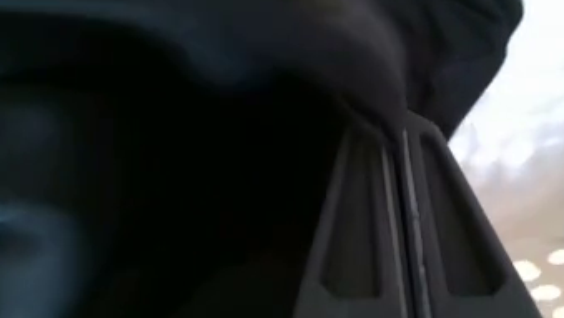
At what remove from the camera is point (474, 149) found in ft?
1.362

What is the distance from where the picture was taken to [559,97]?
1.326 feet

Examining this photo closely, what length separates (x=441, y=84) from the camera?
378mm

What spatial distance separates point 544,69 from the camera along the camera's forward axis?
0.401 m

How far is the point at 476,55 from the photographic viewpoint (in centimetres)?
38.3

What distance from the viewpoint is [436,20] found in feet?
1.228

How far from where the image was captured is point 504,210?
0.418 m
